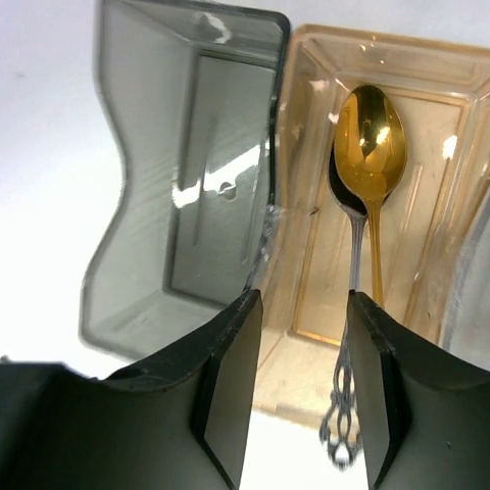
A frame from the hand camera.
to get centred horizontally in the frame, the orange-tan container at (439, 214) needs to go left.
the on-screen vertical direction for getting the gold spoon at (371, 138) to the orange-tan container at (439, 214) is down
On the horizontal axis of the image, the gripper is positioned relative to the gold spoon at (371, 138) on the left.
The correct sideways move for the gripper to avoid the smoky grey container at (133, 204) is to the right.
